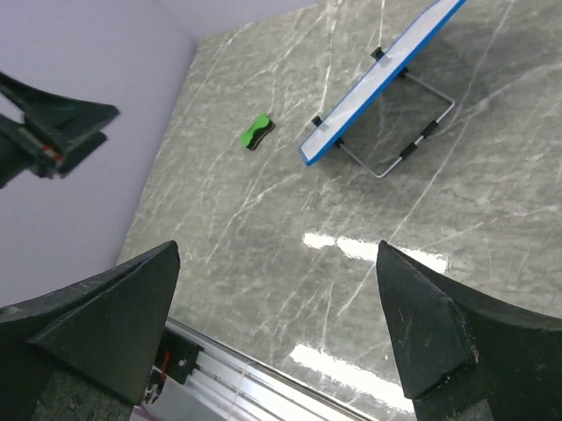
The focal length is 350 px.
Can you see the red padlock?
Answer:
no
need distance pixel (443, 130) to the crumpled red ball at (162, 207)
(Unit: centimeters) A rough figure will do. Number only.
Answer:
crumpled red ball not visible
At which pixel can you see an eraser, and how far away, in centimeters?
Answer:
(255, 132), 68 centimeters
